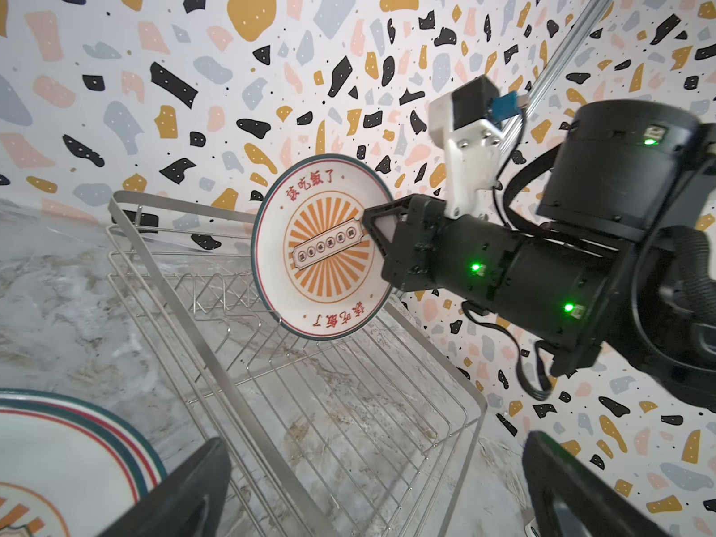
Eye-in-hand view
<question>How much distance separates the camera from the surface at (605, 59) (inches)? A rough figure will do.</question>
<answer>Depth: 27 inches.</answer>
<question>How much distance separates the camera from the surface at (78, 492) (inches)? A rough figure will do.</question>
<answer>Depth: 7 inches.</answer>
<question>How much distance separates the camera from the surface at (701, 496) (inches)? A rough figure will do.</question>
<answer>Depth: 19 inches.</answer>
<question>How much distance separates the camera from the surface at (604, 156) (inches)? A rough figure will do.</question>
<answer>Depth: 6 inches.</answer>
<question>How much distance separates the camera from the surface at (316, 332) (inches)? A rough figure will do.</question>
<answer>Depth: 12 inches.</answer>
